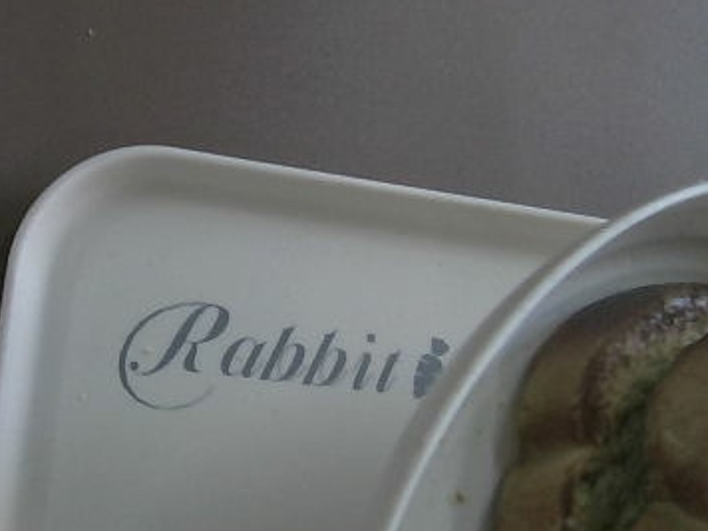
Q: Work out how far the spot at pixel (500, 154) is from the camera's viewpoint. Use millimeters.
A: 271 millimeters
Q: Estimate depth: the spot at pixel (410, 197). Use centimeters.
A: 25.0 centimeters
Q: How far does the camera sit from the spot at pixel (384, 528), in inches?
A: 6.6 inches
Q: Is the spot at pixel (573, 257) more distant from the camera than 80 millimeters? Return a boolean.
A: True
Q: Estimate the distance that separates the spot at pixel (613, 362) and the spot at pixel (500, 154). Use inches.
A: 4.4 inches
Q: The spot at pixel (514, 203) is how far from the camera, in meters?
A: 0.270 meters
